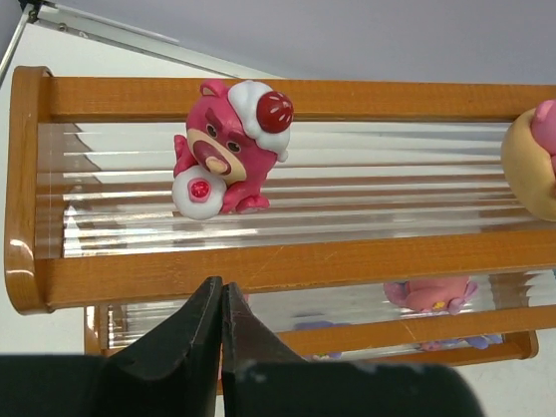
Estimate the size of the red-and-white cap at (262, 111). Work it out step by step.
Actual size ≈ 2.5 cm
Opposite edges: (236, 85), (289, 138)
Size in the image = sqrt((289 - 236)^2 + (138 - 85)^2) = 75 px
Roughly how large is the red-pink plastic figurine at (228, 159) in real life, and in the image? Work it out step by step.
Actual size ≈ 5.2 cm
Opposite edges: (220, 213), (241, 82)
Size in the image = sqrt((241 - 220)^2 + (213 - 82)^2) = 133 px
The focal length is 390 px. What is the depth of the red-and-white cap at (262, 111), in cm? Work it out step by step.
Depth = focal length * actual size / size in the image = 390 * 2.5 / 75 = 13.0 cm
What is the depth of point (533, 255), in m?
0.20
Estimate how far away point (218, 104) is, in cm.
13.2
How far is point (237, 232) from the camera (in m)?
0.18
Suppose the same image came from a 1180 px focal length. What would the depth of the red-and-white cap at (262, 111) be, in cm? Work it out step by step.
Depth = focal length * actual size / size in the image = 1180 * 2.5 / 75 = 39.3 cm
